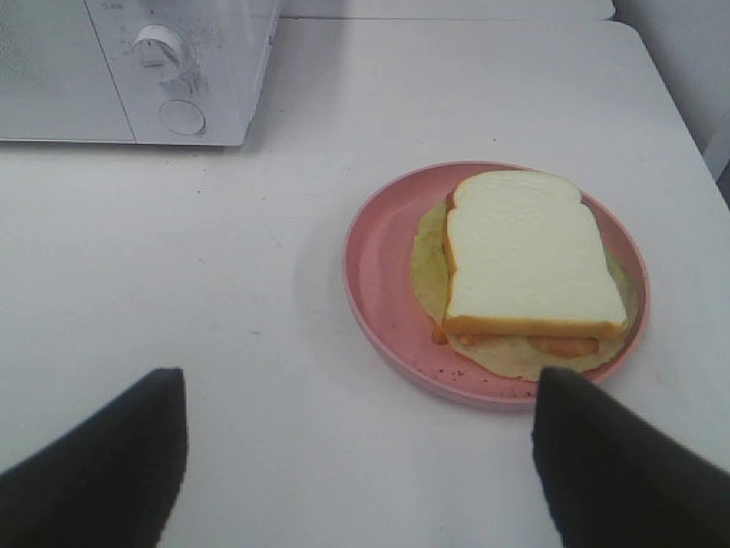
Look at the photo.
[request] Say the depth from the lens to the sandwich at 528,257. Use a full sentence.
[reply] Seen from the camera, the sandwich at 528,257 lies at a depth of 39 cm.
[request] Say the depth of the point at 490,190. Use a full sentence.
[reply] Seen from the camera, the point at 490,190 lies at a depth of 43 cm.
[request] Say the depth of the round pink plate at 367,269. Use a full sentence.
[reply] Seen from the camera, the round pink plate at 367,269 lies at a depth of 44 cm.
